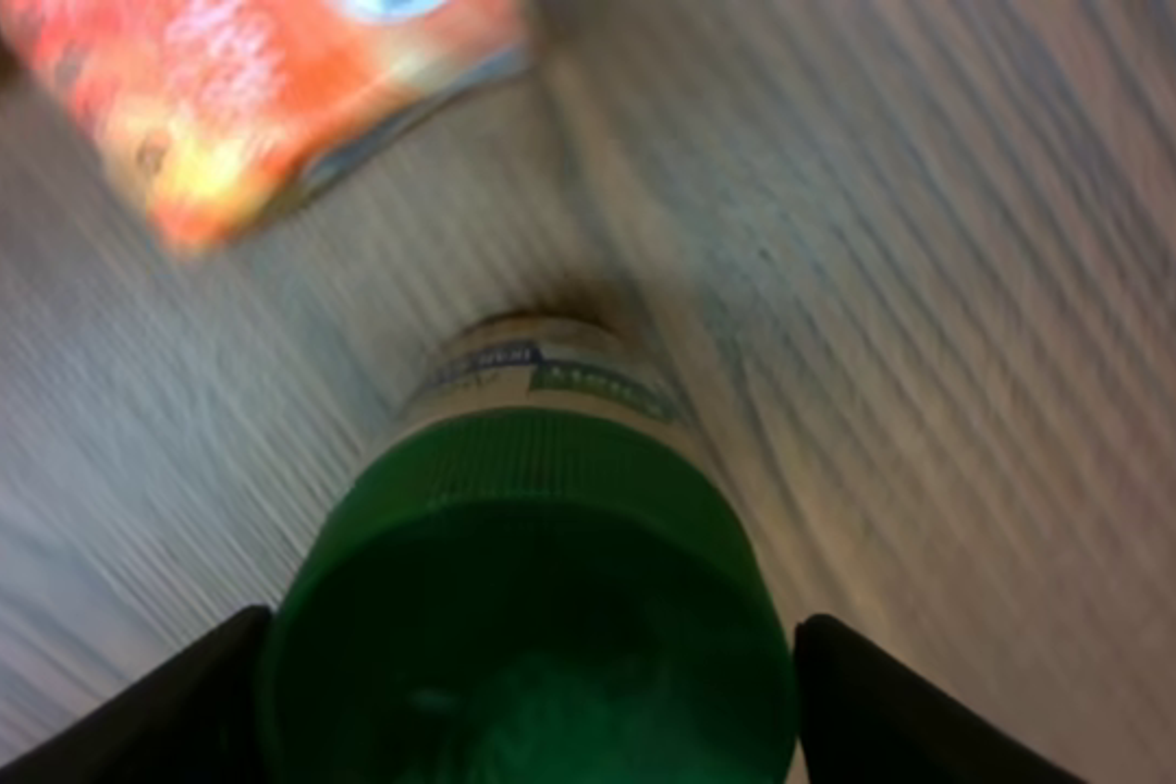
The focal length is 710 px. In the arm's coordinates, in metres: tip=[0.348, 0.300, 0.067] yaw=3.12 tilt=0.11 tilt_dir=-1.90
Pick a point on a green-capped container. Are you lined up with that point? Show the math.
Green-capped container: pixel (528, 634)
Going straight down, the gripper lands at: (556, 648)
Error right in the picture ~ -0.003 m
Error up in the picture ~ 0.013 m
Picture right, in the arm's axes = (cos(yaw), sin(yaw)) = (cos(3.12), sin(3.12)) = (-1.000, 0.022)
Picture up, in the arm's axes = (-sin(yaw), cos(yaw)) = (-0.022, -1.000)
Move = error right * picture right + error up * picture up = -0.003 * (-1.000, 0.022) + 0.013 * (-0.022, -1.000) = (0.003, -0.013) m
Target = tip + move = (0.348, 0.300) + (0.003, -0.013) = (0.351, 0.287) m
Distance to move = sqrt(0.003**2 + (-0.013)**2) = 0.013 m
Lined up (within 0.02 m)? 0.013 < 0.02, so yes
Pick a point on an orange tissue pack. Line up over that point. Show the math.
Orange tissue pack: pixel (231, 96)
Going straight down, the gripper lands at: (556, 648)
Error right in the picture ~ -0.052 m
Error up in the picture ~ 0.072 m
Picture right, in the arm's axes = (cos(yaw), sin(yaw)) = (cos(3.12), sin(3.12)) = (-1.000, 0.022)
Picture up, in the arm's axes = (-sin(yaw), cos(yaw)) = (-0.022, -1.000)
Move = error right * picture right + error up * picture up = -0.052 * (-1.000, 0.022) + 0.072 * (-0.022, -1.000) = (0.050, -0.073) m
Target = tip + move = (0.348, 0.300) + (0.050, -0.073) = (0.398, 0.227) m
Distance to move = sqrt(0.050**2 + (-0.073)**2) = 0.088 m
Lined up before the move (within 0.02 m)? 0.088 >= 0.02, so no
